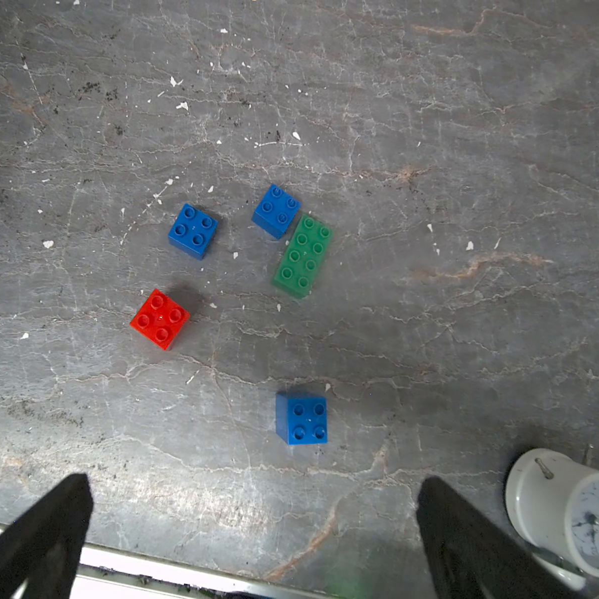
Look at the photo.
1. In this picture, the long green brick near (298, 269) is left of the gripper or right?
Right
2. In this picture, the blue end brick near (301, 410) is left of the gripper or right?
Right
3. In this picture, the red square near (161, 317) is left of the gripper or right?
Left
4. How much further along its pointing direction must the tool tip go to reach the level of the blue end brick near (301, 410) (inches)?
5.2 inches
